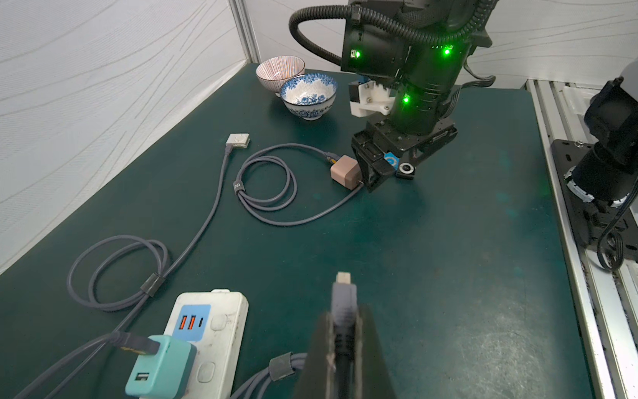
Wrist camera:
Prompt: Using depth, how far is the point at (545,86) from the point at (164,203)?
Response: 31.0 in

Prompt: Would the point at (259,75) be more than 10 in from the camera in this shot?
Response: yes

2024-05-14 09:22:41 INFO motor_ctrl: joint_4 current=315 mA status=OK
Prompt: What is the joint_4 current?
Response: 315 mA

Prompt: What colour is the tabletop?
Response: The tabletop is dark green.

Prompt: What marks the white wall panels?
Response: thin, wavy grey lines

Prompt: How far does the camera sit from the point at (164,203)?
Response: 17.7 in

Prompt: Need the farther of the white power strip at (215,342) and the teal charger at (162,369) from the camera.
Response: the white power strip

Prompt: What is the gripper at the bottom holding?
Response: a cable's plug end

